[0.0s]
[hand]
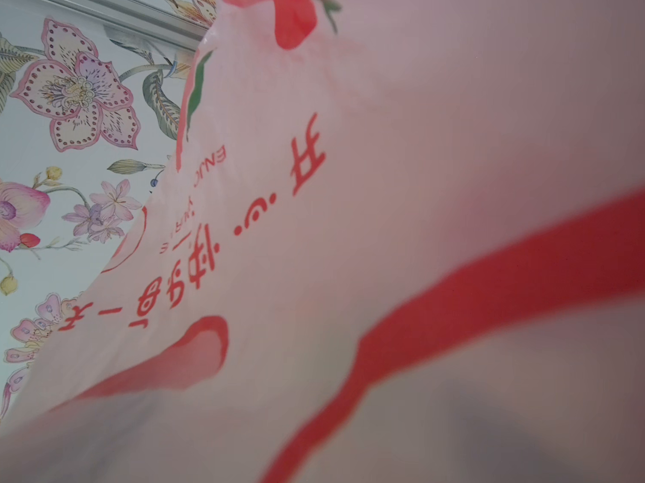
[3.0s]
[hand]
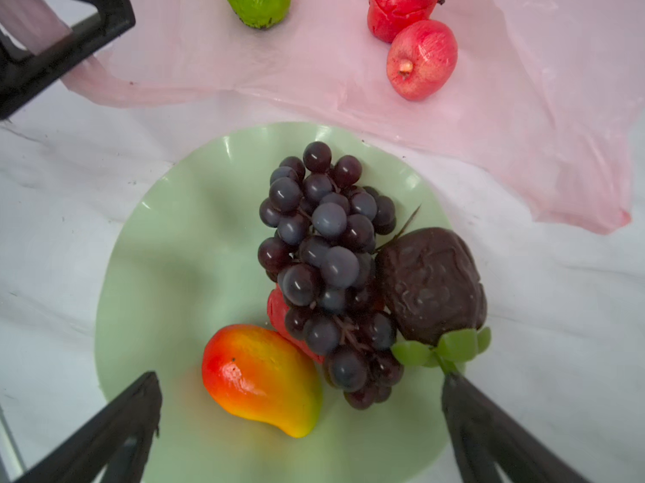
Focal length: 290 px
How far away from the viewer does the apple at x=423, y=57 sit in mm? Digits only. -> 244
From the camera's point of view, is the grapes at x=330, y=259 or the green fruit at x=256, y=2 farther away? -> green fruit
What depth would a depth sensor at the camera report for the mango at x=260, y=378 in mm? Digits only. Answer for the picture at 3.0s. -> 171
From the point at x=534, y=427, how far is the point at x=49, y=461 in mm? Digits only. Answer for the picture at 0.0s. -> 125
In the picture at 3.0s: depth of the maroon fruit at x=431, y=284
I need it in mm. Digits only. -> 143
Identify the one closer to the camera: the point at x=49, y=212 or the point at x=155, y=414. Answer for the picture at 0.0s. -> point at x=155, y=414
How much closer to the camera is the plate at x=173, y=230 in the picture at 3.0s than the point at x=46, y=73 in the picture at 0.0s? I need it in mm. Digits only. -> 156
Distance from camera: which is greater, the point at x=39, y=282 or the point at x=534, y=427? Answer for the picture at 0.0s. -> point at x=39, y=282
